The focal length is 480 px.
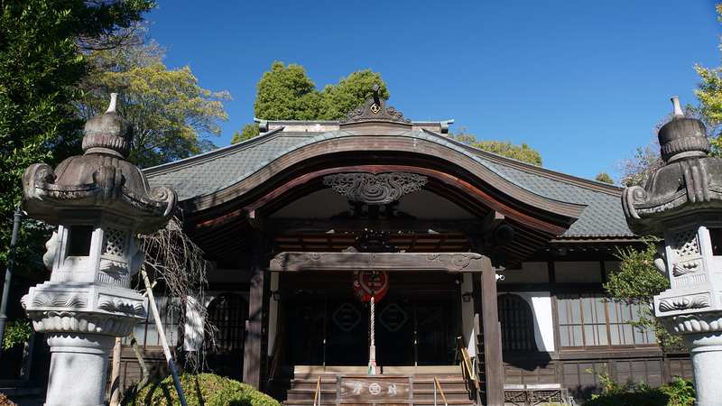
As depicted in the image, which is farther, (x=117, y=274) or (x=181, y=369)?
(x=181, y=369)

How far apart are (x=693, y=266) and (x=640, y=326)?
5758 millimetres

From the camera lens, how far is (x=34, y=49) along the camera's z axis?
7340mm

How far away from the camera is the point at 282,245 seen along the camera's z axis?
11.5 meters

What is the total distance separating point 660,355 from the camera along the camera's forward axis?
1165cm

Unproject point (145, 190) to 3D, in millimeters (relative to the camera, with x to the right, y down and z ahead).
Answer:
(-2093, -118, 4715)

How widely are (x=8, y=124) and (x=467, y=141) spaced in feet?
114

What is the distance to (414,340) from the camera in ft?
43.2

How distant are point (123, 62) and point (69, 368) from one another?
26.3 metres

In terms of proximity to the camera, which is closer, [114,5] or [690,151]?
[690,151]

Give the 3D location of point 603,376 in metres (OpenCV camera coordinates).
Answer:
(5.36, 3.85, 10.73)

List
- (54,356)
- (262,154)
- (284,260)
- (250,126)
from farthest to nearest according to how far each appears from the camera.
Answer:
(250,126) → (262,154) → (284,260) → (54,356)

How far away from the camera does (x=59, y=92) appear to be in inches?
306

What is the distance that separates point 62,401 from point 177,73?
2641 centimetres

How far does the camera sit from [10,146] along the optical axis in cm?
707

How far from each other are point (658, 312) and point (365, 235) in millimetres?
5045

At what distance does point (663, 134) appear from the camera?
528 centimetres

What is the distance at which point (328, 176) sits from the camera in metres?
8.20

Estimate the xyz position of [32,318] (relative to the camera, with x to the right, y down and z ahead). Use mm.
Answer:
(-2812, 983, 4145)

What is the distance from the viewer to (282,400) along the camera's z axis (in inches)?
389

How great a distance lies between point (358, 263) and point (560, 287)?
5889mm

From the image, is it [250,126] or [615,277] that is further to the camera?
[250,126]

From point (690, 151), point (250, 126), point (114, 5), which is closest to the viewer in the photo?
point (690, 151)
